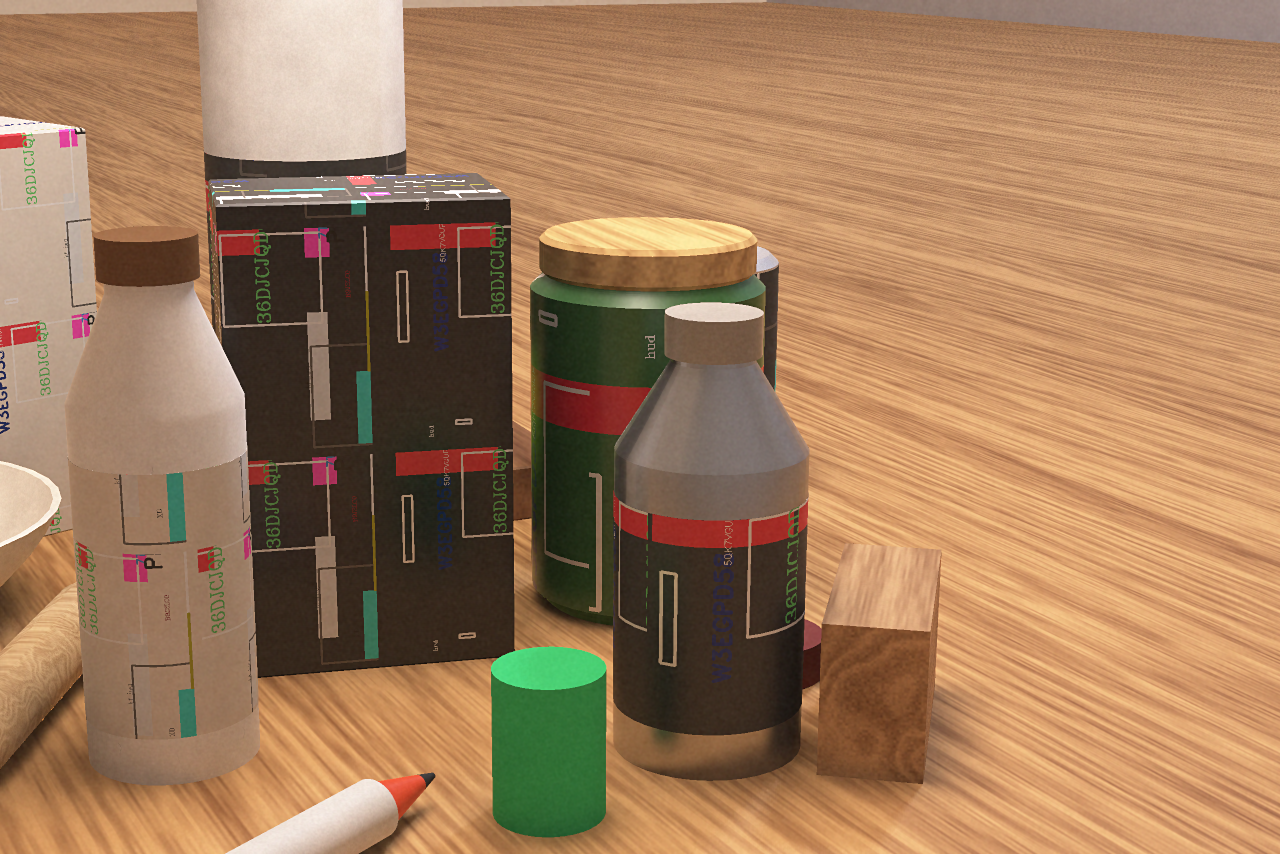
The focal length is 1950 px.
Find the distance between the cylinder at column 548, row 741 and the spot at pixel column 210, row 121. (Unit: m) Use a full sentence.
The estimated distance from the spot at pixel column 210, row 121 to the cylinder at column 548, row 741 is 0.389 meters.

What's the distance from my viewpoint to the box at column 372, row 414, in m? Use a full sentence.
The range from the camera to the box at column 372, row 414 is 0.659 meters.

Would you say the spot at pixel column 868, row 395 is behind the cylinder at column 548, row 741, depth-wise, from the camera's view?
yep

